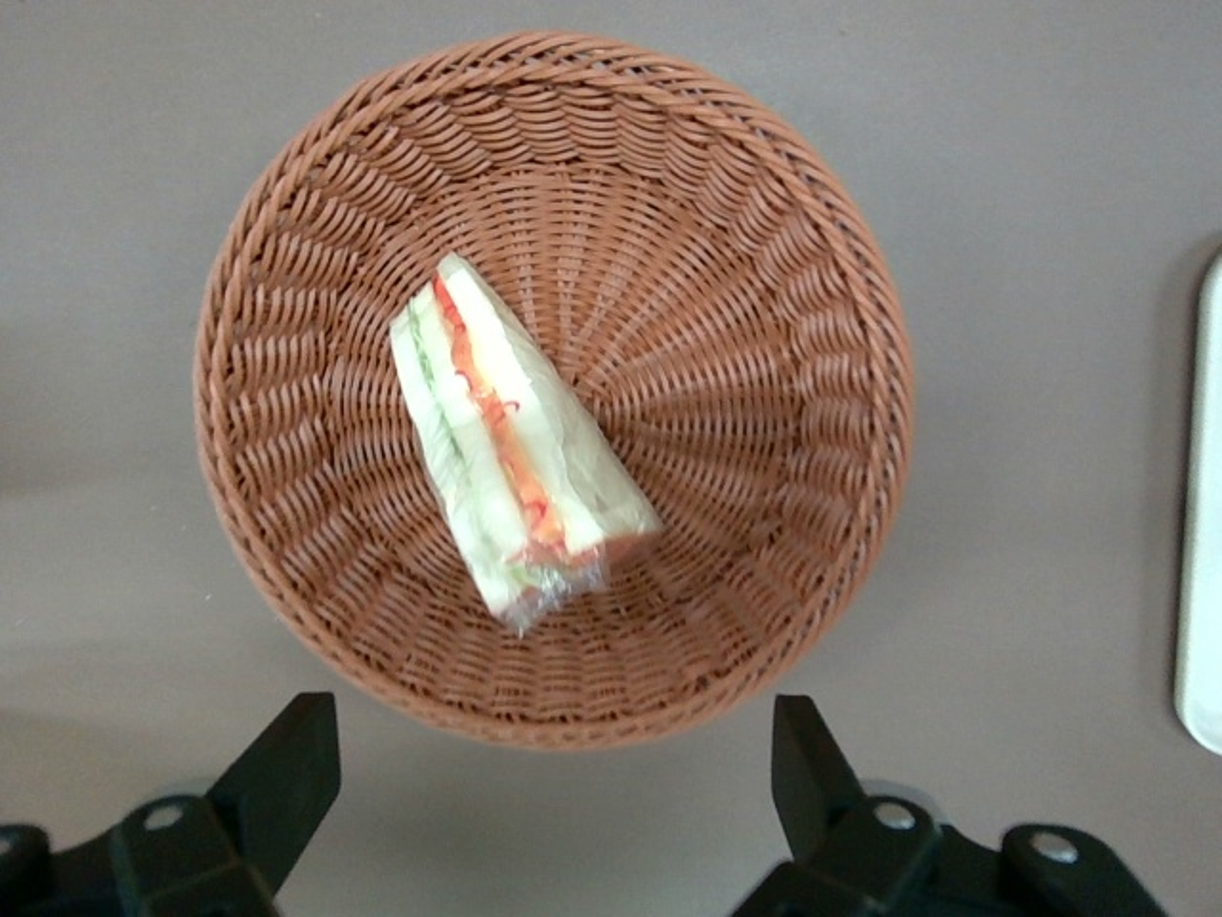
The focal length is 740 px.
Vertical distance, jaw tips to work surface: 0.20 meters
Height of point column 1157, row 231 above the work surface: 0.00 meters
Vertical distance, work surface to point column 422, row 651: 0.03 meters
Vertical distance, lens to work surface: 0.35 meters
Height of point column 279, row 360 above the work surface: 0.03 meters
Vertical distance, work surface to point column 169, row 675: 0.00 meters
